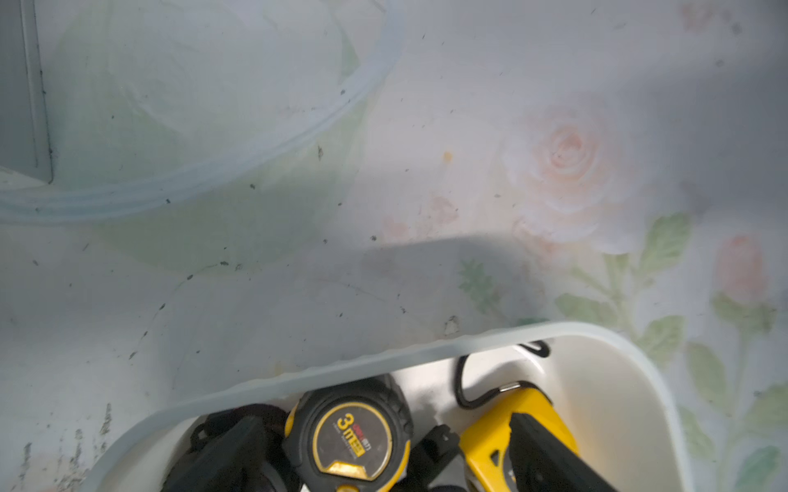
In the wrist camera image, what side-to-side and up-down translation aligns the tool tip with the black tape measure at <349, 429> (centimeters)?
Left 1.7 cm, down 3.8 cm.
